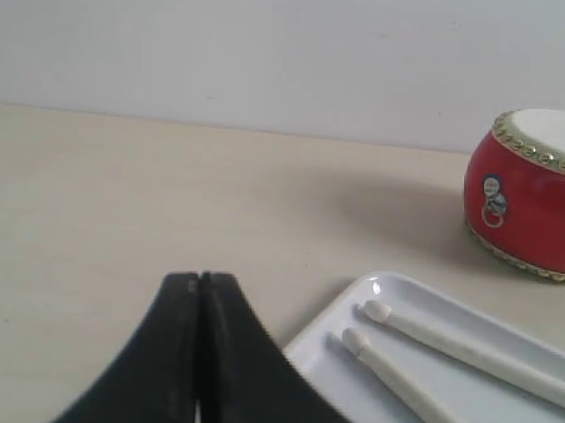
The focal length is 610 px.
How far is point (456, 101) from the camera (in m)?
0.668
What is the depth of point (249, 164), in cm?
62.6
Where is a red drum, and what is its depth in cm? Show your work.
Position in the image: (538, 194)
Edges: (532, 110), (532, 273)
Size in the image = 273 - 110 = 163 px
True size ≈ 13.5 cm
Distance = focal length · true size / size in the image = 610 · 13.5 / 163 = 50.5 cm
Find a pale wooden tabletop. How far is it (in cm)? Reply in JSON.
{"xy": [54, 207], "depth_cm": 52.7}
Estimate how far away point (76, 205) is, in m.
0.532
